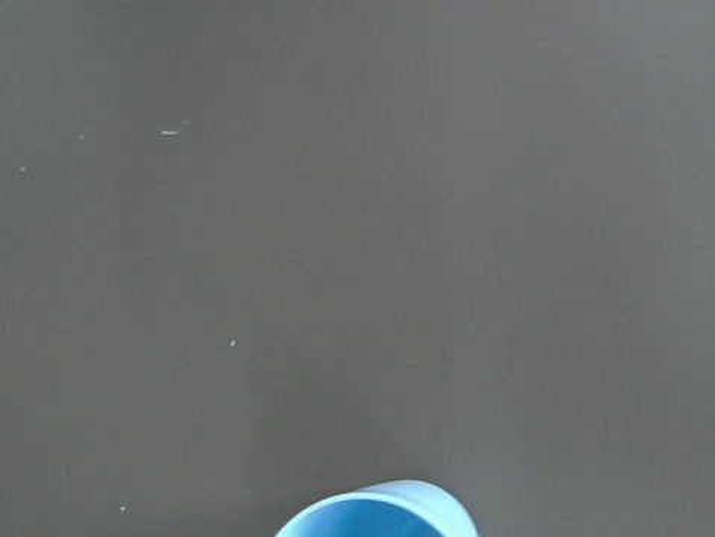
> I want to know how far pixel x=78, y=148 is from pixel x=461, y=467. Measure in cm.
25.1 centimetres
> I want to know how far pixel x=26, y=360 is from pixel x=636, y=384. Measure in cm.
29.1 centimetres
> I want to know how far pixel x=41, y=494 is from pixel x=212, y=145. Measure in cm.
19.1 centimetres
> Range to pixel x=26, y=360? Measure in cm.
35.5 centimetres
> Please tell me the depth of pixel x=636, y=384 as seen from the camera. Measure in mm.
280 millimetres
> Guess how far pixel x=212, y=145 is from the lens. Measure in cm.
34.2 centimetres
